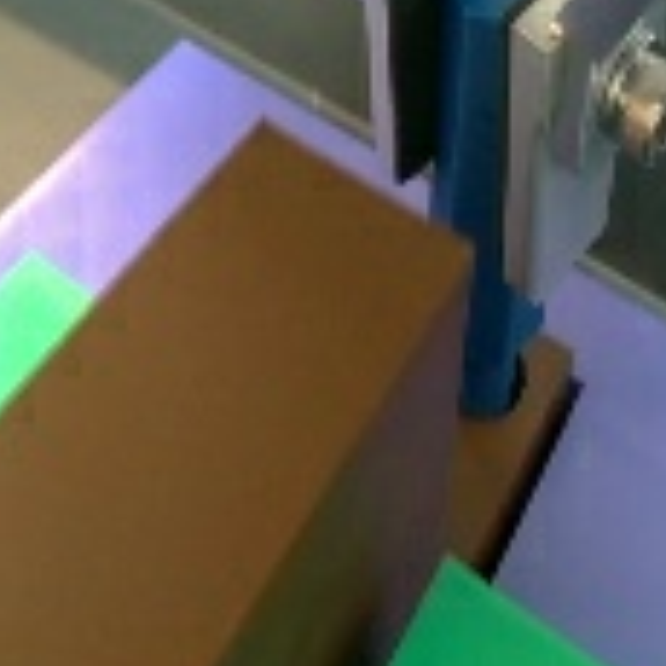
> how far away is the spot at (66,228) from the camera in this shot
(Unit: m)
0.217 m.
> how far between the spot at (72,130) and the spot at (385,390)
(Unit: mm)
252 mm.
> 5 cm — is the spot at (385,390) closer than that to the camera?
No.
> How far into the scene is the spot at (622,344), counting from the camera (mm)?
196 mm.
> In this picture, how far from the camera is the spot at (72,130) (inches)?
12.5 in.
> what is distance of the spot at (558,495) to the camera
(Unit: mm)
177 mm.
